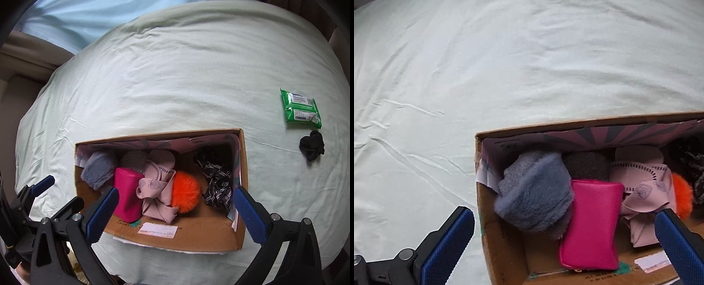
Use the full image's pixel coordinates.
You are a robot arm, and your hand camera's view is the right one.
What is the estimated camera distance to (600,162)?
0.827ft

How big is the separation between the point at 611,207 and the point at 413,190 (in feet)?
0.89

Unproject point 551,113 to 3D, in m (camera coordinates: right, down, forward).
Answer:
(0.029, -0.039, 0.291)

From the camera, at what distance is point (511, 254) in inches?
8.11

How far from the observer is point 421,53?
354mm

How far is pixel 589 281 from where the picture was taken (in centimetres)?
17.9

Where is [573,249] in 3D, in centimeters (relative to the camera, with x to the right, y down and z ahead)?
(4.1, 10.6, 19.2)

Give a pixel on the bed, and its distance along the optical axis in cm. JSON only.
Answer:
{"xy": [495, 56], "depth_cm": 32.7}

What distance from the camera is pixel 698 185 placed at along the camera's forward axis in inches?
8.16

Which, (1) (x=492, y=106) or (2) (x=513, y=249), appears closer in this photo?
(2) (x=513, y=249)

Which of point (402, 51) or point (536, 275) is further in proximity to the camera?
point (402, 51)

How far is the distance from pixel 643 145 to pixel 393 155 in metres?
0.37

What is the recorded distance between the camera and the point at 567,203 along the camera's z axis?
188 millimetres

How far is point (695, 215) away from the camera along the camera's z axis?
8.72 inches

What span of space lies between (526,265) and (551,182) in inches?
5.06

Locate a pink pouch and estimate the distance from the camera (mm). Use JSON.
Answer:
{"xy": [592, 224], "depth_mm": 193}

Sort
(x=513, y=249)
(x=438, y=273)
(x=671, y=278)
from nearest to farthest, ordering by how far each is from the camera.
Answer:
(x=438, y=273) < (x=671, y=278) < (x=513, y=249)

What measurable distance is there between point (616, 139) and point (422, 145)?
0.27 meters

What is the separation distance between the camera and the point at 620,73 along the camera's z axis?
294 millimetres

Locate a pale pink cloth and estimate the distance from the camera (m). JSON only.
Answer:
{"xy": [642, 190], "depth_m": 0.188}

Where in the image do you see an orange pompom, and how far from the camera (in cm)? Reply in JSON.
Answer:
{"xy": [682, 193], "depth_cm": 19.6}

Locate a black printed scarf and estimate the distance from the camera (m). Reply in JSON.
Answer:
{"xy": [701, 172], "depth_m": 0.207}
